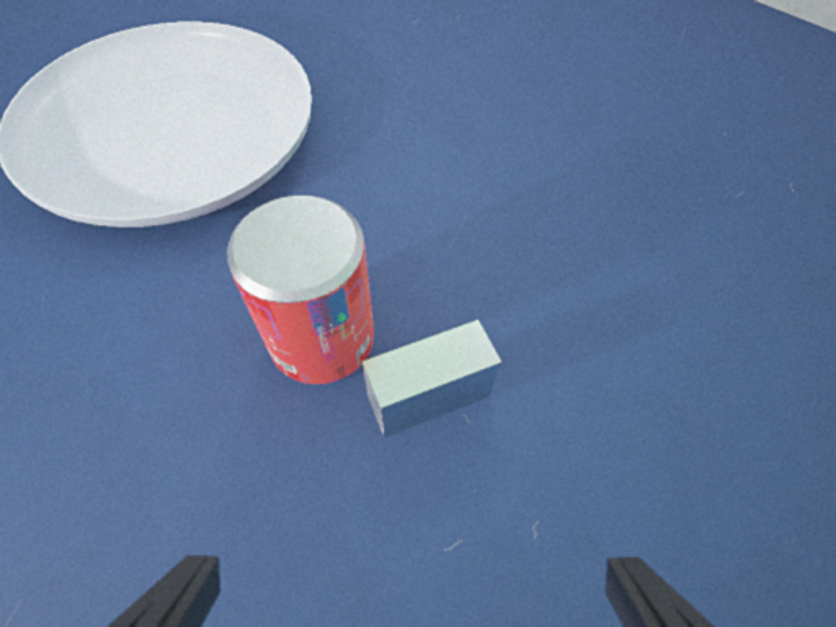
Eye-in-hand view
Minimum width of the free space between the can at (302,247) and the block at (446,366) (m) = 0.02
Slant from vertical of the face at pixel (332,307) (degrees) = 0
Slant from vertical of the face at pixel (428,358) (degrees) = 90
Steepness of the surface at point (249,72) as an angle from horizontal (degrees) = 20
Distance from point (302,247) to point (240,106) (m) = 0.29
